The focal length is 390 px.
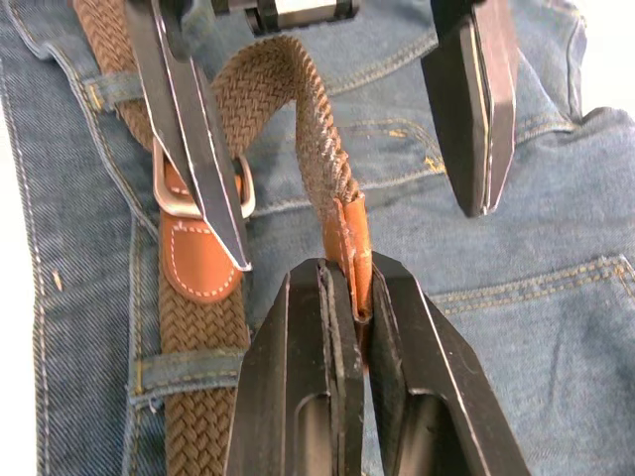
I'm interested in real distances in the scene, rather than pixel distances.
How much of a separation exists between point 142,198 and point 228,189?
0.084m

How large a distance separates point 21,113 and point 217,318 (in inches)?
5.42

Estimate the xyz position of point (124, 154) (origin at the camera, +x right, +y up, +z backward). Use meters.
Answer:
(-0.086, 0.036, -0.172)

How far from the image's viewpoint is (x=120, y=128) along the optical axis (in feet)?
0.572

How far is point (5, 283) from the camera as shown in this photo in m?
0.156

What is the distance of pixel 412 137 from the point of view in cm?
22.9

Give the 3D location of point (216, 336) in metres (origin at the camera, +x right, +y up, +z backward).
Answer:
(-0.037, -0.037, -0.142)

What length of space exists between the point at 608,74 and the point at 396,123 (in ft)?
0.882

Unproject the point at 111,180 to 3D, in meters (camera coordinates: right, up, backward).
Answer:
(-0.093, 0.025, -0.173)

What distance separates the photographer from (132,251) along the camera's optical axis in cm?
16.0

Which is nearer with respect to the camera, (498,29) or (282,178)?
(498,29)

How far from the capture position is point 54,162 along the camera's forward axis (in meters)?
0.174

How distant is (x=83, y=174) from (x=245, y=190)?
7.7 centimetres

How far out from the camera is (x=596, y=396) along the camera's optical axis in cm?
18.3

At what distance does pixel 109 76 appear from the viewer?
167 mm

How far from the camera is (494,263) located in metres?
0.207

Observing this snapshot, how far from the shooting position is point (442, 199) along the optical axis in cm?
21.4

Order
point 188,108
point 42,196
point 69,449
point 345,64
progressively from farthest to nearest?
point 345,64
point 42,196
point 69,449
point 188,108

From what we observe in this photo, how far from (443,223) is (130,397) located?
16.3 centimetres

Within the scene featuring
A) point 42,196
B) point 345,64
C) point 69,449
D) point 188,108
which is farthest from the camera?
point 345,64

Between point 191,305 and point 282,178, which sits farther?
point 282,178

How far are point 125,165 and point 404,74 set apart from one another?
0.175 metres

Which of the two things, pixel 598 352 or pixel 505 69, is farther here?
pixel 598 352
